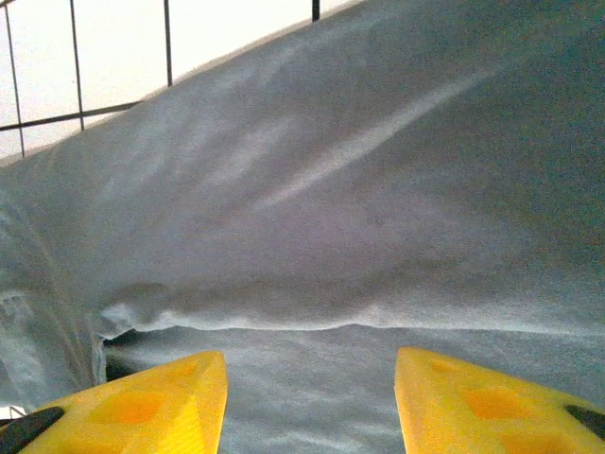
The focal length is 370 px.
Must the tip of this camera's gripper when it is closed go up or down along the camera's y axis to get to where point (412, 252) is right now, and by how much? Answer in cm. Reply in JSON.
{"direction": "up", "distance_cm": 2.6}

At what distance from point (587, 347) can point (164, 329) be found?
22.3 cm

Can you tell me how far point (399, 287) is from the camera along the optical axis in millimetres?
161

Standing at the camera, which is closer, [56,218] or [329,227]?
[329,227]

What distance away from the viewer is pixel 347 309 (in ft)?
0.58

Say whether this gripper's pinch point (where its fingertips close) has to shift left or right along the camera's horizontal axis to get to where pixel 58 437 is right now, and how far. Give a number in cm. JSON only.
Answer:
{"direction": "left", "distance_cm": 3.9}

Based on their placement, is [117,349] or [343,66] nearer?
[343,66]

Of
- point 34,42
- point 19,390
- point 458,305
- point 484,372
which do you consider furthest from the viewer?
point 19,390

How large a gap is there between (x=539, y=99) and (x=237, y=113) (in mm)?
136

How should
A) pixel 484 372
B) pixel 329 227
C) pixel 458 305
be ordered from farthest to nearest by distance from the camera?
1. pixel 329 227
2. pixel 458 305
3. pixel 484 372

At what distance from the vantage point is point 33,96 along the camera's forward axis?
0.31 m

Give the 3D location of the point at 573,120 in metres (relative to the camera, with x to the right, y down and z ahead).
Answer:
(0.090, -0.037, 0.123)

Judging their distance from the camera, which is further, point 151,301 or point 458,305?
point 151,301

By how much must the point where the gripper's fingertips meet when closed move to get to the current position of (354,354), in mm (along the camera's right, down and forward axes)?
(23, 24, 84)

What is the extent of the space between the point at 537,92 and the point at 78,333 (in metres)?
0.33

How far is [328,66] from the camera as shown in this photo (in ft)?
0.54

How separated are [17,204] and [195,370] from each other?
0.36 meters

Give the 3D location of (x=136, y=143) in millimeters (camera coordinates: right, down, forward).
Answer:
(-108, -57, 243)

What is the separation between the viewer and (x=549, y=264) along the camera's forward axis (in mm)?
131

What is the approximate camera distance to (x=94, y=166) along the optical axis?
27.2 centimetres

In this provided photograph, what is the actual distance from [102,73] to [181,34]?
0.08m

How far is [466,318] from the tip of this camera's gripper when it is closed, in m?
0.08

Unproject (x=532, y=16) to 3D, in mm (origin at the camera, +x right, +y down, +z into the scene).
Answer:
(78, -72, 125)

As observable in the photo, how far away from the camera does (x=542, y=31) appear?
124 mm

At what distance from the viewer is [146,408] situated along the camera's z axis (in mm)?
71

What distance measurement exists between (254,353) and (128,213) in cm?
13.2

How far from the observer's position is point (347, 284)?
0.572 feet
